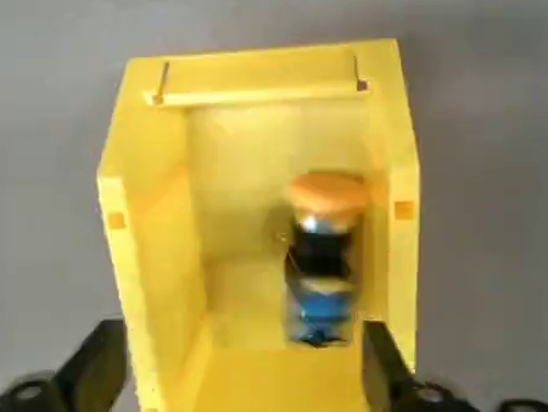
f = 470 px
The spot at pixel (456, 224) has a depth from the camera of 24.2 cm.
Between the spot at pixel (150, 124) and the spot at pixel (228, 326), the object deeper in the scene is the spot at pixel (228, 326).
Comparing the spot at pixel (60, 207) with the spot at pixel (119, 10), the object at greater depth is the spot at pixel (60, 207).
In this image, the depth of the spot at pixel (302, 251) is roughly 22.0 cm.
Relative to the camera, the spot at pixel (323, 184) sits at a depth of 22.1 cm.
